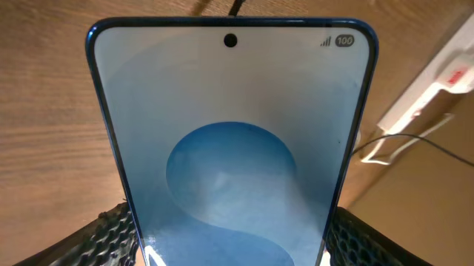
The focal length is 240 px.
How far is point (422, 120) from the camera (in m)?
0.568
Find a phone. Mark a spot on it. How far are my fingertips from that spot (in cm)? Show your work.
Where the fingertips would meet: pixel (235, 218), depth ≈ 9.5 cm
Phone: pixel (232, 92), depth ≈ 6.5 cm
Forward = object depth − fingertip depth = 6.5 − 9.5 = -3.0 cm
Right of the fingertips ≈ 0.0 cm
Down from the fingertips ≈ -4.5 cm
Distance = √(forward² + right² + down²) = √((-3.0)² + 0.0² + (-4.5)²) = 5.4 cm
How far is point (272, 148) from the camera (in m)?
0.073
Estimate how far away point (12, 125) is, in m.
0.128
